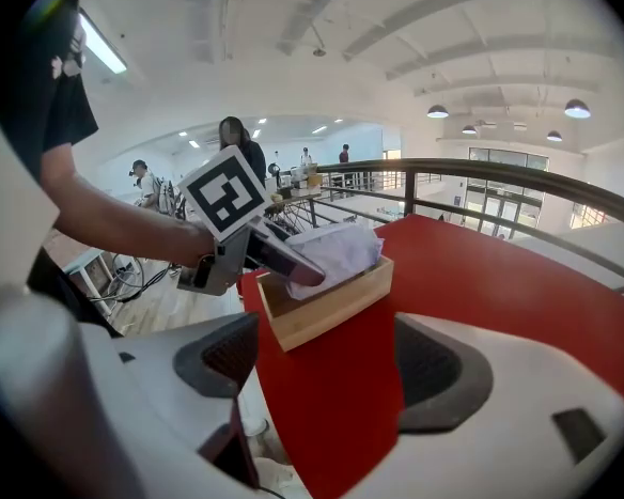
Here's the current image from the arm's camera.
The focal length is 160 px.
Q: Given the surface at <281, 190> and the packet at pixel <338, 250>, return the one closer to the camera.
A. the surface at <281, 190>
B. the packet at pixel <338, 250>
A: B. the packet at pixel <338, 250>
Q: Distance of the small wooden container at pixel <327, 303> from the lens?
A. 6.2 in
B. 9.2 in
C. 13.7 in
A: B. 9.2 in
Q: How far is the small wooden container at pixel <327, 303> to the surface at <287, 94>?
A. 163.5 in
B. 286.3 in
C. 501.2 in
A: A. 163.5 in
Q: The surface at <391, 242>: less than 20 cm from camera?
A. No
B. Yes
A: A. No
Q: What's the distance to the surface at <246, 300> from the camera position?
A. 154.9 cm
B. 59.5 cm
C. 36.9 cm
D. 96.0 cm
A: C. 36.9 cm
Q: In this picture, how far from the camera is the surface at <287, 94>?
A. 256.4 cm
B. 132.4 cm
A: A. 256.4 cm
